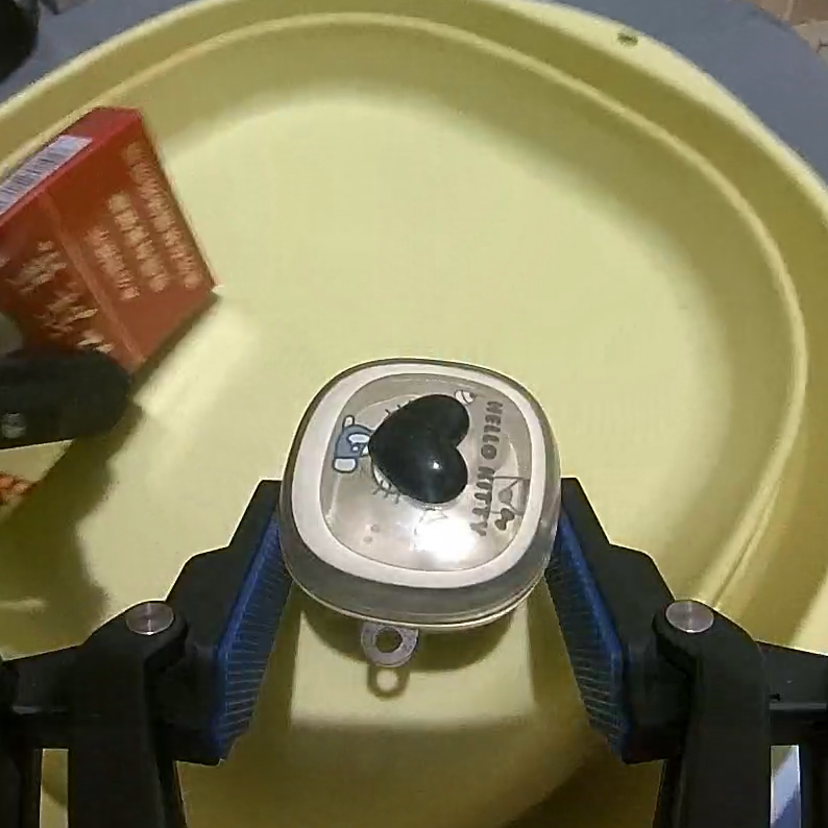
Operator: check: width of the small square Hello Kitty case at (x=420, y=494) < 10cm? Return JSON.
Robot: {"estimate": true}
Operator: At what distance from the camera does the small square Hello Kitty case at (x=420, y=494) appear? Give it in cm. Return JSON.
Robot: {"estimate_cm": 10}
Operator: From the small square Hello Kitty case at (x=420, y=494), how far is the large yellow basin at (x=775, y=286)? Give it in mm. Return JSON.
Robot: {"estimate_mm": 103}
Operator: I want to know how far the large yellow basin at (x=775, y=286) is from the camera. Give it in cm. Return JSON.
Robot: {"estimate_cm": 14}
